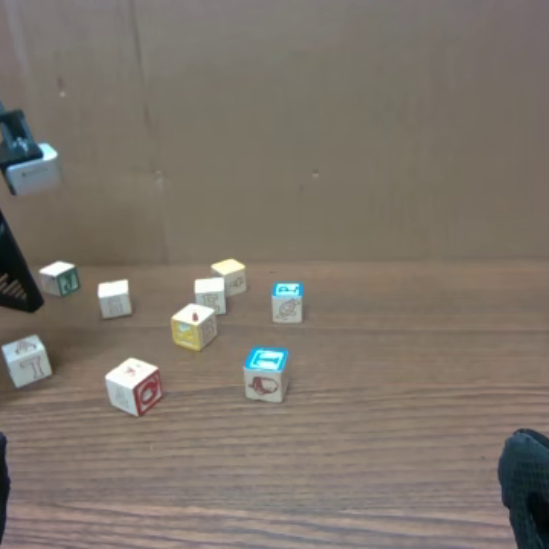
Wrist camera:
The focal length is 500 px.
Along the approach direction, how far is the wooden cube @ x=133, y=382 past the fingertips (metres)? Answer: Moving straight along its axis, the tool tip reaches the level of the wooden cube @ x=133, y=382 after 0.236 metres.
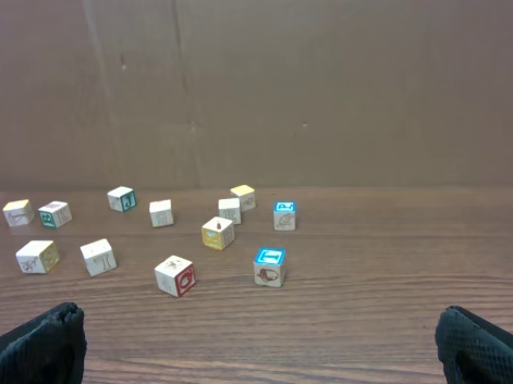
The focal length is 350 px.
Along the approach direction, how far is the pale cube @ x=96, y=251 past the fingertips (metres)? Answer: Moving straight along its axis, the tool tip reaches the level of the pale cube @ x=96, y=251 after 0.283 metres.
